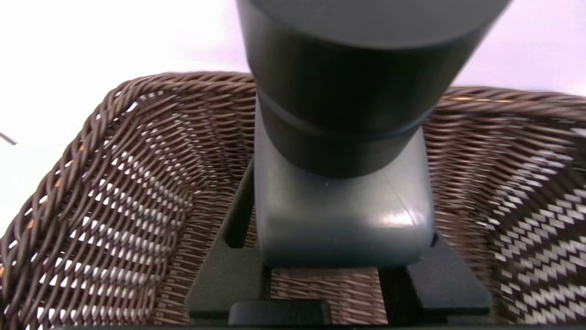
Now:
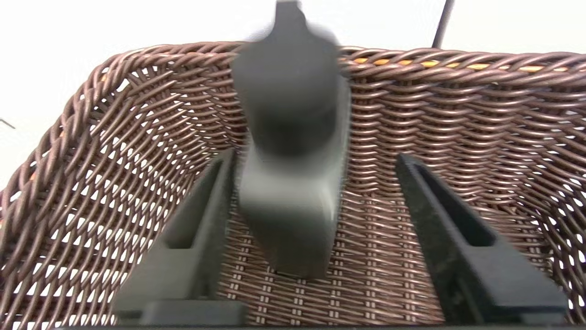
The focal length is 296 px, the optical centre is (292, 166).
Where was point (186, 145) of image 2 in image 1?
[183, 158]
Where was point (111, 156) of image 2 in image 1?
[120, 168]
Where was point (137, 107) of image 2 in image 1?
[143, 126]
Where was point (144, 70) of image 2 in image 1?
[151, 94]
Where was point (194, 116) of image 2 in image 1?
[193, 133]
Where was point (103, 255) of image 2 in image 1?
[112, 253]
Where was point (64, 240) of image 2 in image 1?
[80, 239]
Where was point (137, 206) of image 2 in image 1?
[140, 212]
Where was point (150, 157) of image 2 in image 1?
[152, 169]
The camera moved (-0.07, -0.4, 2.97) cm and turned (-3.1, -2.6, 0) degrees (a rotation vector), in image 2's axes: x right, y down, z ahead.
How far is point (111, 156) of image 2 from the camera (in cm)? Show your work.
In image 1: (120, 168)
Lens distortion: small
With the camera's turn undone = (120, 168) rotated by (3.1, 2.6, 0) degrees = (137, 152)
Shift in x = 137 - 111 = 26 px
Pixels from centre = 137 - 292 = -155 px
Depth = (focal length * move right - pixels from centre * move ahead) / shift = (296 * (-0.07) - (-155) * 2.97) / 26 = (-20.72 - (-460.35)) / 26 = 439.63 / 26 = 16.9 cm
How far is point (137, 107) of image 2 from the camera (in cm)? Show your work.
In image 1: (143, 126)
Lens distortion: small
With the camera's turn undone = (143, 126) rotated by (3.1, 2.6, 0) degrees = (158, 111)
Shift in x = 158 - 137 = 21 px
Pixels from centre = 158 - 292 = -134 px
Depth = (focal length * move right - pixels from centre * move ahead) / shift = (296 * (-0.07) - (-134) * 2.97) / 21 = (-20.72 - (-397.98)) / 21 = 377.26 / 21 = 18.0 cm
